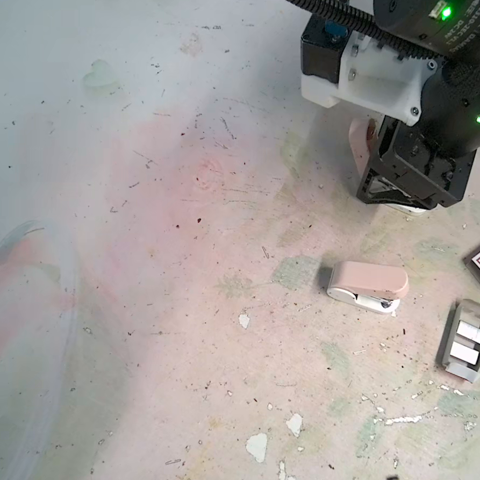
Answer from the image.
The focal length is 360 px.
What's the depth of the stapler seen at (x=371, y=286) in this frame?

11.5 inches

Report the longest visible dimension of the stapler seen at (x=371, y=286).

2.5 inches

